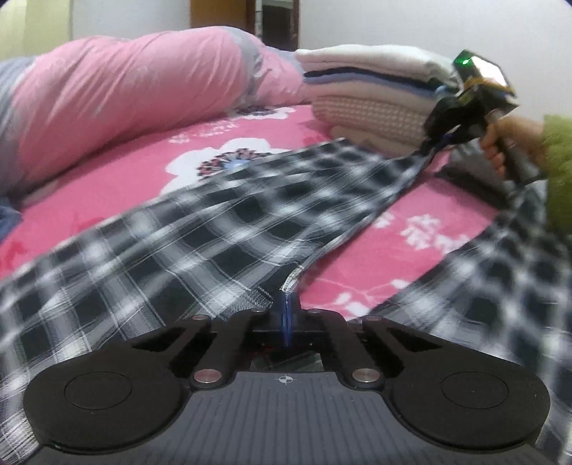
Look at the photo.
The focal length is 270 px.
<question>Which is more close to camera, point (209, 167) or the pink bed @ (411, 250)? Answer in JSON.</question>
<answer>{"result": "pink bed @ (411, 250)"}</answer>
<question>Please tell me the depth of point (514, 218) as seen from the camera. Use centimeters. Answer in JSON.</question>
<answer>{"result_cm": 25.9}</answer>
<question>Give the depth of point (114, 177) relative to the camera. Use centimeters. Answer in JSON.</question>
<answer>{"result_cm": 36.5}</answer>
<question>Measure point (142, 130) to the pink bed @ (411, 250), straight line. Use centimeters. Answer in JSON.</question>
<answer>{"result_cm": 54.0}</answer>
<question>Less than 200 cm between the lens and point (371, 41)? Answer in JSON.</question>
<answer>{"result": true}</answer>
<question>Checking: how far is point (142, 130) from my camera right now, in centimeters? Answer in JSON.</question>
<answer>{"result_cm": 47.4}</answer>
